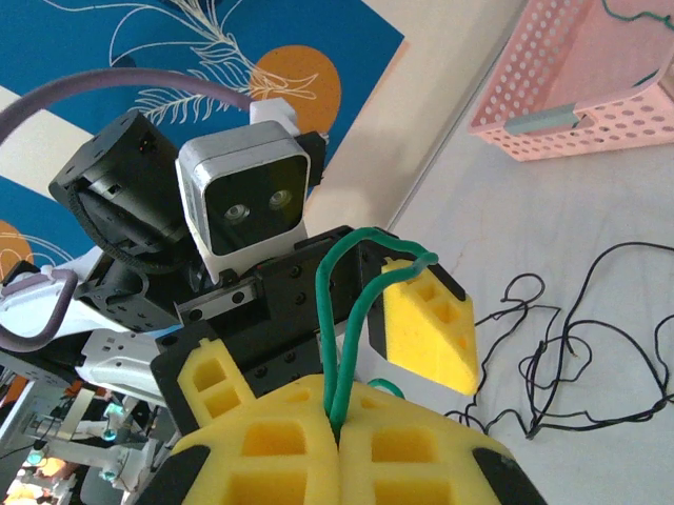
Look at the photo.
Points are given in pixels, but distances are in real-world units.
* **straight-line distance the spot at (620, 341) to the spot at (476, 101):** 46.6 centimetres.
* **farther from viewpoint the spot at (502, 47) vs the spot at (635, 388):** The spot at (502, 47).
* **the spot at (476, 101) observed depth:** 65.8 centimetres.
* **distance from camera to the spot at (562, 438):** 31.2 centimetres.
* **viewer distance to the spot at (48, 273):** 36.9 centimetres.
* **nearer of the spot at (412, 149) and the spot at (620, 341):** The spot at (620, 341).
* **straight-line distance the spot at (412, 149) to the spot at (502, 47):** 23.1 centimetres.
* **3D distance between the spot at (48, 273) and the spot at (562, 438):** 45.1 centimetres.
